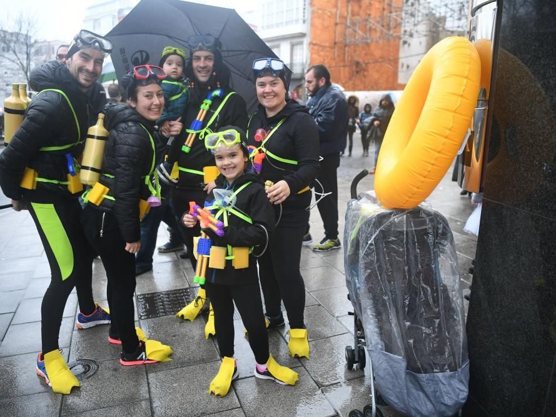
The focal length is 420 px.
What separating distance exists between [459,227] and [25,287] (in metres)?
5.75

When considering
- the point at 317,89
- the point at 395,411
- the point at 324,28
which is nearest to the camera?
the point at 395,411

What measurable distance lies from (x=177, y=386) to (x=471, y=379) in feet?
5.90

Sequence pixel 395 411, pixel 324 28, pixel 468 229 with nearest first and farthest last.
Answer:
pixel 395 411 < pixel 468 229 < pixel 324 28

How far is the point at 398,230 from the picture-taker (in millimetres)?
2174

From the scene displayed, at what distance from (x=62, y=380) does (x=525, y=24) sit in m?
3.26

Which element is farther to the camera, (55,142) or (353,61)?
(353,61)

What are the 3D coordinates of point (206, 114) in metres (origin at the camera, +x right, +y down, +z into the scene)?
(-0.54, -0.71, 3.23)

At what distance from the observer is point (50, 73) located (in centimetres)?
272

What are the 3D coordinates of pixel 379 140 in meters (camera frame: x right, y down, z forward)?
(2.88, -1.92, 12.07)

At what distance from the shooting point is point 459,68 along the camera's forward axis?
1881 millimetres

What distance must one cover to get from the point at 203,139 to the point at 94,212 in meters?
0.95

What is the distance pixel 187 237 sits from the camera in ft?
11.3

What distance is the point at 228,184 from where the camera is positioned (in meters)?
2.65

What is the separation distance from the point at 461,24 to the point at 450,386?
31.0 meters

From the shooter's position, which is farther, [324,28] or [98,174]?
[324,28]

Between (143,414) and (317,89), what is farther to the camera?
(317,89)

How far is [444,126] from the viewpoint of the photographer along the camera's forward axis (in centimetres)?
186

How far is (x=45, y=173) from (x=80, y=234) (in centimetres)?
48

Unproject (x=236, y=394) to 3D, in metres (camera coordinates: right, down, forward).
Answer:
(-0.26, 1.19, 2.72)

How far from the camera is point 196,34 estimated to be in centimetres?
360

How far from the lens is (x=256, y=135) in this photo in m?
3.04

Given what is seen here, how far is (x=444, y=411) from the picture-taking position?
2.21 m
